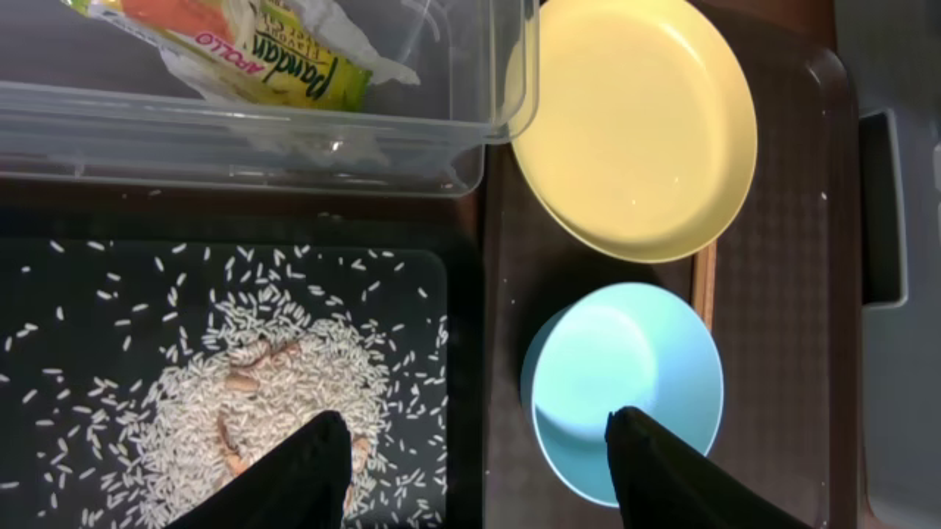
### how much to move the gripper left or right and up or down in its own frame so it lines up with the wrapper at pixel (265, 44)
Left 3.8 inches / up 2.7 inches

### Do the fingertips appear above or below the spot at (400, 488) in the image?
Above

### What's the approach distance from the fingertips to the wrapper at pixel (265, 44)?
6.7 inches

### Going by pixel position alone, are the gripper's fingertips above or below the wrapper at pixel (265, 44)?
Below

